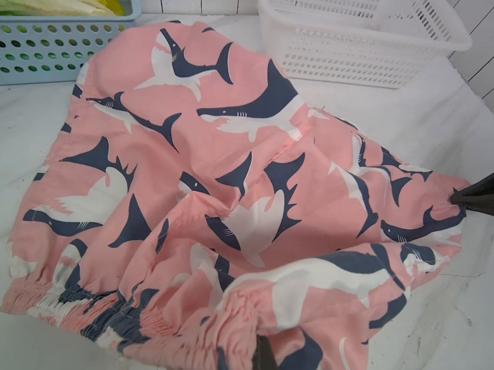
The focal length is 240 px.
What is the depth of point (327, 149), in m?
0.27
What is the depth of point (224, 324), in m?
0.08
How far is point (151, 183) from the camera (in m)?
0.24
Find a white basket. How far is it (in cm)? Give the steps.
Position in the image: (365, 47)
Endpoints: (264, 41), (471, 41)
Span in pixels = 471 - 264 = 207 px
Physical span ≈ 32.8 cm
Depth = focal length · physical span / span in pixels = 240 · 32.8 / 207 = 38.0 cm
